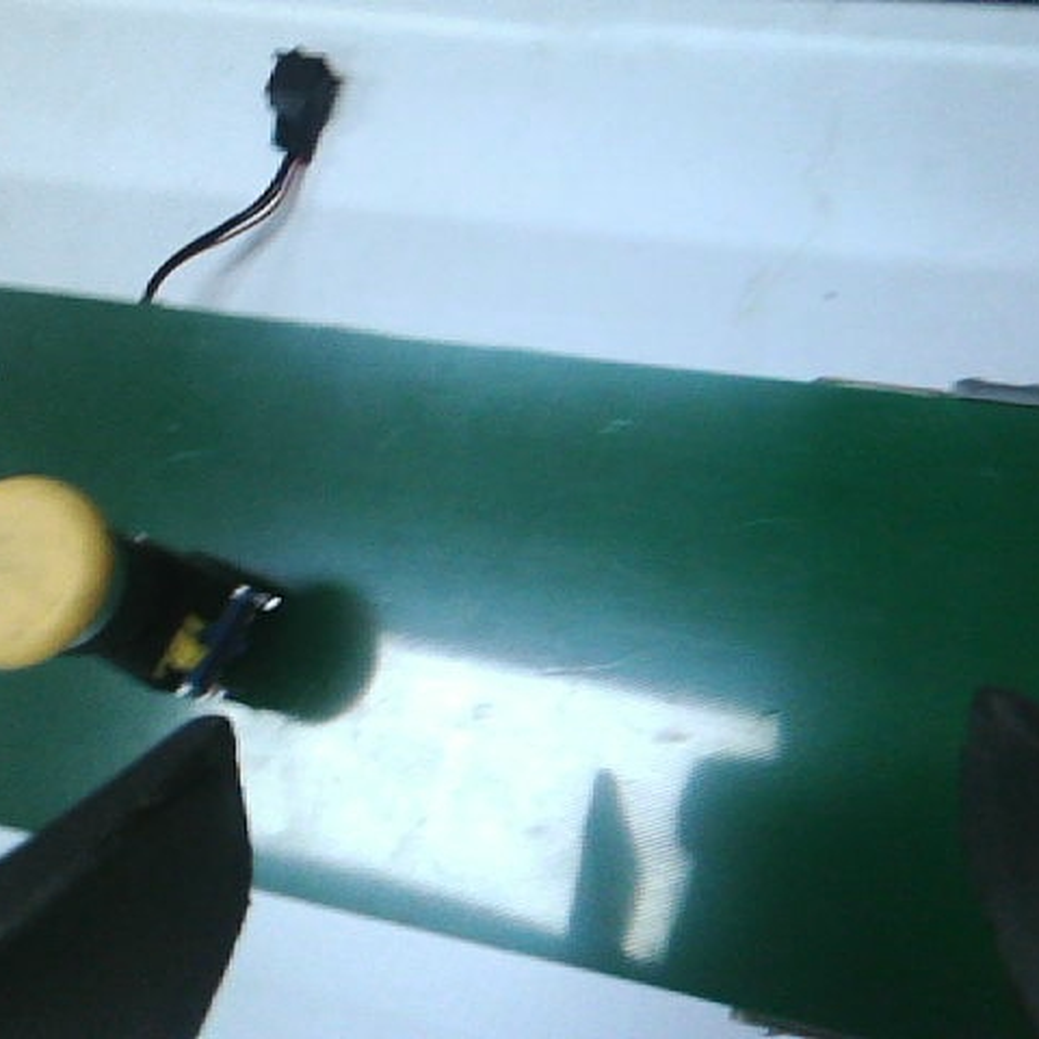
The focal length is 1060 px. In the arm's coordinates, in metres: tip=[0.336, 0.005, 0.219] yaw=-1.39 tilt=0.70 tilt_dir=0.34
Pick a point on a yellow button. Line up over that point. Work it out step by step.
Yellow button: at (20, 557)
Where the gripper would land: (696, 822)
Offset right in the image ≈ -0.117 m
Offset up in the image ≈ 0.048 m
Image right, in the arm's axes = (cos(yaw), sin(yaw)) = (cos(-1.39), sin(-1.39)) = (0.180, -0.984)
Image up, in the arm's axes = (-sin(yaw), cos(yaw)) = (0.984, 0.180)
Move = offset right × image right + offset up × image up = -0.117 × (0.180, -0.984) + 0.048 × (0.984, 0.180) = (0.026, 0.124) m
Goal = tip + move = (0.336, 0.005) + (0.026, 0.124) = (0.362, 0.129) m
Distance to move = √(0.026² + 0.124²) = 0.127 m
Lined up to begin with (within 0.02 m)? 0.127 ≥ 0.02, so no
